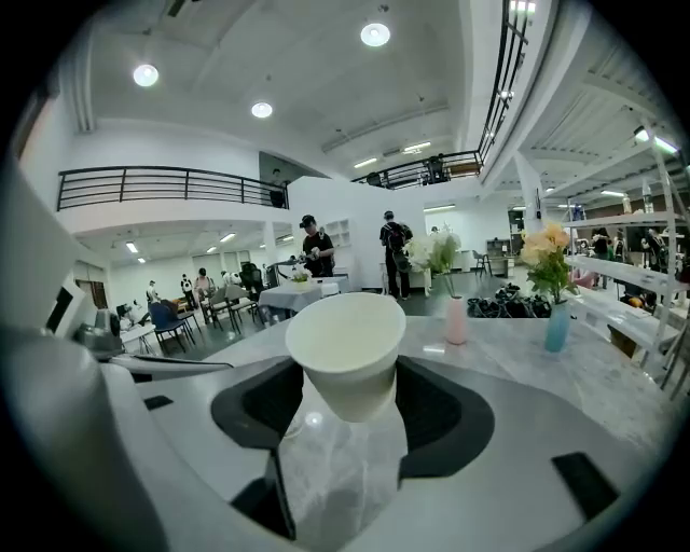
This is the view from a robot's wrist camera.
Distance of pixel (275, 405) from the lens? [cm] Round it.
6 centimetres
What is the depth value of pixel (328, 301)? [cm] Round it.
11 centimetres
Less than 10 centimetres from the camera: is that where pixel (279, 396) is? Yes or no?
yes
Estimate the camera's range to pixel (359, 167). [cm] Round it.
619 centimetres
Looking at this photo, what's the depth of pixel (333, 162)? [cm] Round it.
632 centimetres
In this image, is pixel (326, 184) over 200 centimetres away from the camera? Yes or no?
yes
